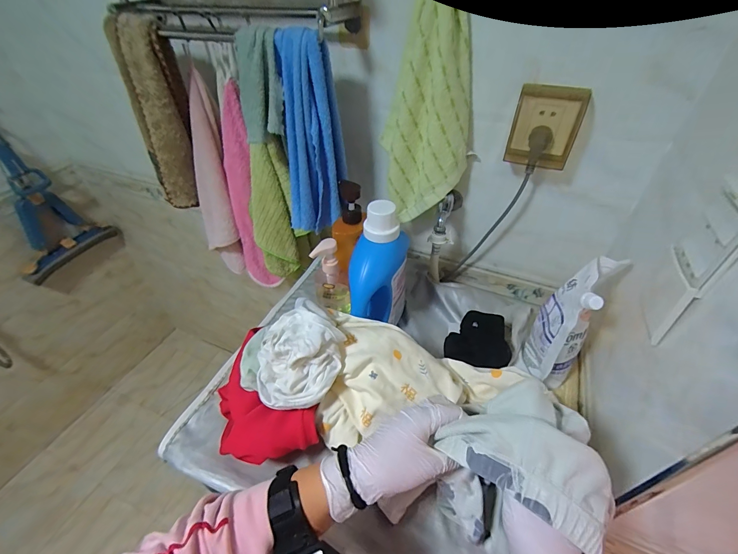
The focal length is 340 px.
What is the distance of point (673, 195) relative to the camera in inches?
18.59

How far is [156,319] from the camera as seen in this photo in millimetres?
1699

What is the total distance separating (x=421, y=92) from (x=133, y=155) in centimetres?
115.1

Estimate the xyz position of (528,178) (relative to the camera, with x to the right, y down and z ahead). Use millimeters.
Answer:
(295, -182, 625)

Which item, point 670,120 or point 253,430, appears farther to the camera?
point 670,120

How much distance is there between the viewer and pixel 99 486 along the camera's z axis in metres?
1.304

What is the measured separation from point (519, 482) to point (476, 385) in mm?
282

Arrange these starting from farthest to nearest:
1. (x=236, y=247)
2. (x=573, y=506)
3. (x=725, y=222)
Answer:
1. (x=236, y=247)
2. (x=725, y=222)
3. (x=573, y=506)

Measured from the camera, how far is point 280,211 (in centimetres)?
76.8

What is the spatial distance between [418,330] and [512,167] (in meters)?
0.359

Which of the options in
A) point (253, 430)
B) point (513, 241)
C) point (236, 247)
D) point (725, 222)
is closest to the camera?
point (725, 222)

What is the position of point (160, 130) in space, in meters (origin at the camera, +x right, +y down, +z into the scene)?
(-0.444, -0.313, 0.722)

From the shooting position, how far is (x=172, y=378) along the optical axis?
5.411 feet

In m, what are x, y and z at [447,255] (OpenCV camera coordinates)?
(0.191, -0.052, 0.821)

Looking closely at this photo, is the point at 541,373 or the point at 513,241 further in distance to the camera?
the point at 513,241

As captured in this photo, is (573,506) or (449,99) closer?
(573,506)

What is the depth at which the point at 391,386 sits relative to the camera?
488 mm

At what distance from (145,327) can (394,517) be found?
1.679 meters

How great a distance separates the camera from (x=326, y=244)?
0.590m

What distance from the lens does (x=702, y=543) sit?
14.44 inches

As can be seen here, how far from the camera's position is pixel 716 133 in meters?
0.412

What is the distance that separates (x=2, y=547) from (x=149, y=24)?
5.496 feet

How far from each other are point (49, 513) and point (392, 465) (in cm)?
163.5
